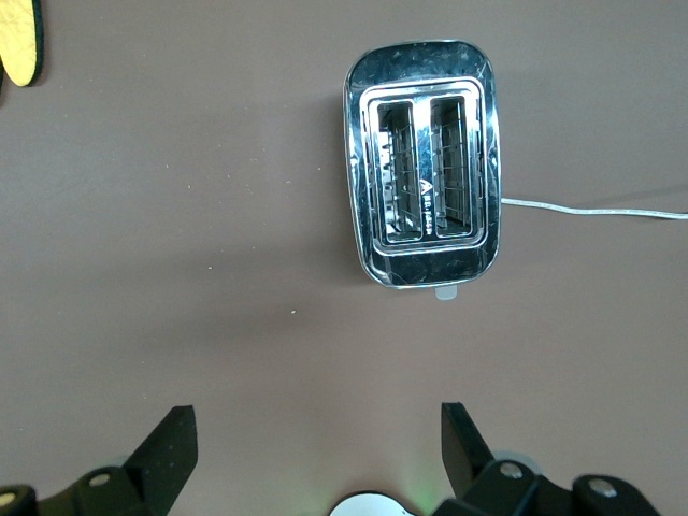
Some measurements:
Operator: quick q: point column 20, row 324 under 1.3 metres from the cam? Write 1 for yes and 0 for no.
Robot: 1
Operator: What depth would a depth sensor at the camera report for the toaster? Answer in a sentence. Not visible? Then just say "unknown".
Robot: The range from the camera to the toaster is 0.421 metres.
Operator: Does point column 482, row 63 or point column 244, row 420 sit farther from the camera? Answer in a sentence.
Robot: Of point column 482, row 63 and point column 244, row 420, the more remote from the camera is point column 244, row 420.
